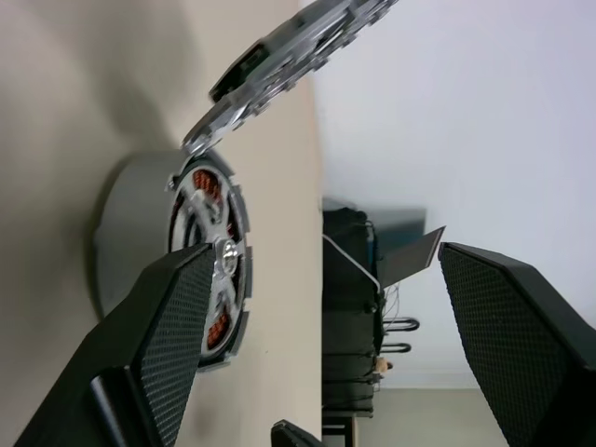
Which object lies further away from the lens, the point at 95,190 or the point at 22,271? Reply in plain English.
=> Comparing the point at 22,271 and the point at 95,190, the more distant object is the point at 95,190.
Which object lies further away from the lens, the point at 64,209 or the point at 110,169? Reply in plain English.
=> Comparing the point at 110,169 and the point at 64,209, the more distant object is the point at 110,169.
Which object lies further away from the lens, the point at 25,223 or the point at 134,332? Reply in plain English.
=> Comparing the point at 134,332 and the point at 25,223, the more distant object is the point at 25,223.
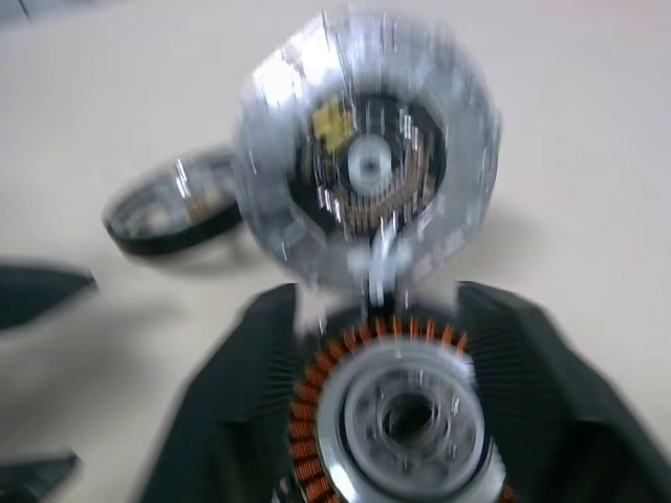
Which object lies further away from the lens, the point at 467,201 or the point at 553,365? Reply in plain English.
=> Comparing the point at 553,365 and the point at 467,201, the more distant object is the point at 467,201.
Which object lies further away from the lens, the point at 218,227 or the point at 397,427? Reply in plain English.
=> Comparing the point at 397,427 and the point at 218,227, the more distant object is the point at 218,227.
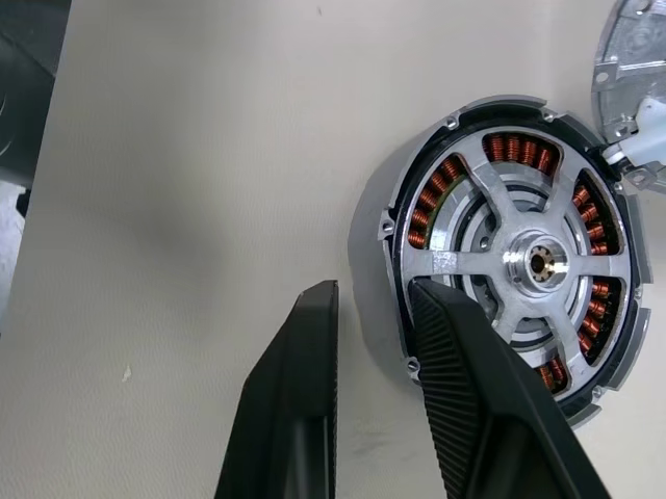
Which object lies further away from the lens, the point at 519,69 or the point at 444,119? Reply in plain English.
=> Comparing the point at 444,119 and the point at 519,69, the more distant object is the point at 519,69.
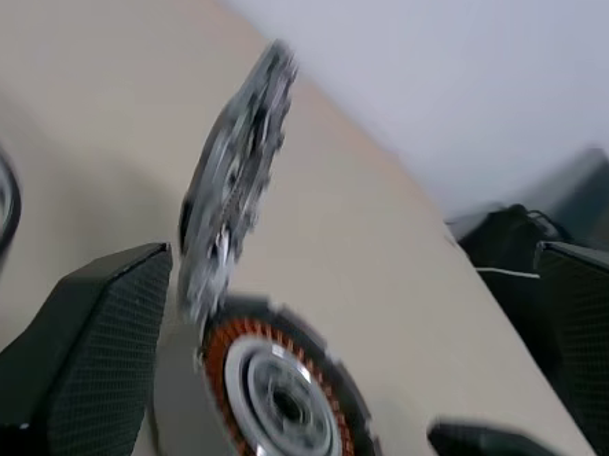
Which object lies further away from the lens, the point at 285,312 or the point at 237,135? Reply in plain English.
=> Comparing the point at 237,135 and the point at 285,312, the more distant object is the point at 285,312.
